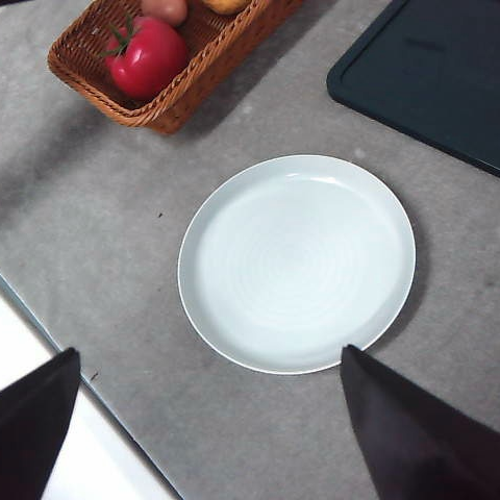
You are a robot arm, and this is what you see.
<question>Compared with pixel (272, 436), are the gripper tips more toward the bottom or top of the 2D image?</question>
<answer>top</answer>
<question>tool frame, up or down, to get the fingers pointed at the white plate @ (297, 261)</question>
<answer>down</answer>
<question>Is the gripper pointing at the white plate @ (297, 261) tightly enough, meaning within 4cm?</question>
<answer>no</answer>
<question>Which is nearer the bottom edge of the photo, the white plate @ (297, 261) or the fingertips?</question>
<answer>the fingertips</answer>
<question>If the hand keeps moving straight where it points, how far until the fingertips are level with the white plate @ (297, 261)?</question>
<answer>~245mm</answer>
